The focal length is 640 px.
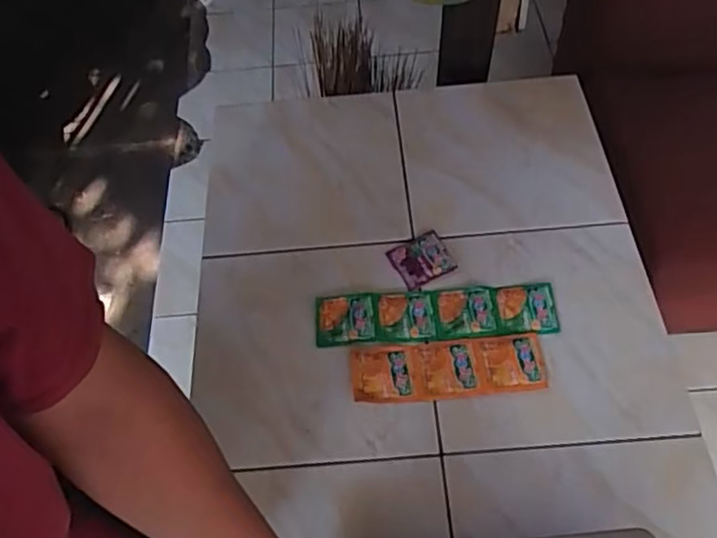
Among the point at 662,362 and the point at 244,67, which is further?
the point at 244,67

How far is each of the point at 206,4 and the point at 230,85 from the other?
1.448 feet

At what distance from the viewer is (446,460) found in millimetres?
727

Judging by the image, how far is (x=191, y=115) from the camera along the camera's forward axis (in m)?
1.989

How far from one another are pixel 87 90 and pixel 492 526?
85.72 inches

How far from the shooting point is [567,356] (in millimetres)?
780

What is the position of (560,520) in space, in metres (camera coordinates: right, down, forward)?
(0.216, 0.268, 0.682)

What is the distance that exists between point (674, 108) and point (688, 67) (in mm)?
111

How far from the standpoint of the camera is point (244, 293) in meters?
0.855

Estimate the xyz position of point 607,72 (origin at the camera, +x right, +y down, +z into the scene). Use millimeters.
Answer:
(635, -502, 1633)

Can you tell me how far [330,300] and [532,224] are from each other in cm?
30.0

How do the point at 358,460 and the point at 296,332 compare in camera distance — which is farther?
the point at 296,332

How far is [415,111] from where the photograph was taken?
101.2cm

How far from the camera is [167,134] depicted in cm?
212.3

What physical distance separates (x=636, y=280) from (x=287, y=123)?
561mm

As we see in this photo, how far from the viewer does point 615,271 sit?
2.734ft

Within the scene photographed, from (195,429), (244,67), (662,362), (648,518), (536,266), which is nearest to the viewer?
(195,429)

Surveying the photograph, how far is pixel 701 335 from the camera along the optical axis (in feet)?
4.845

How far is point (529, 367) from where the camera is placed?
76.5cm

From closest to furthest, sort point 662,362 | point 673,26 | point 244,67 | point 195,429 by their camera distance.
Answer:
point 195,429 → point 662,362 → point 673,26 → point 244,67

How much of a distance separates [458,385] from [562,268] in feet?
0.721

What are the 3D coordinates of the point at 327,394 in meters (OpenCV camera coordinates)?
(-0.038, 0.152, 0.772)

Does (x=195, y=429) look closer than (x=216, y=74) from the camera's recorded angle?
Yes
